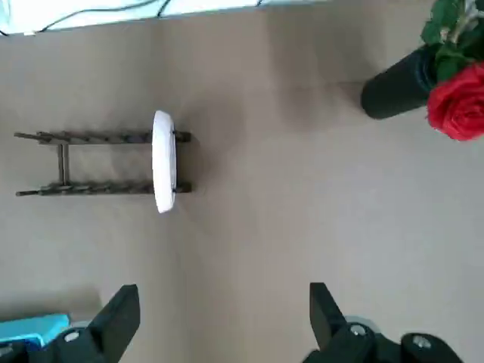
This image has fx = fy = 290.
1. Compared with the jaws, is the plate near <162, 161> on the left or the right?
left
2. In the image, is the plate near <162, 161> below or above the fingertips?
above
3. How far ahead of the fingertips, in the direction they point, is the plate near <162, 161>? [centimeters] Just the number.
29.9
